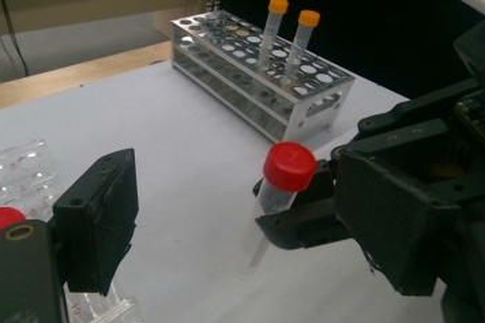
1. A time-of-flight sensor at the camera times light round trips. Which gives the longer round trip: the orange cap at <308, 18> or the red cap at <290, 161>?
The orange cap.
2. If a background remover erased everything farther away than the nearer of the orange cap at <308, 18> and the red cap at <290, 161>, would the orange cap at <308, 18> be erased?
Yes.
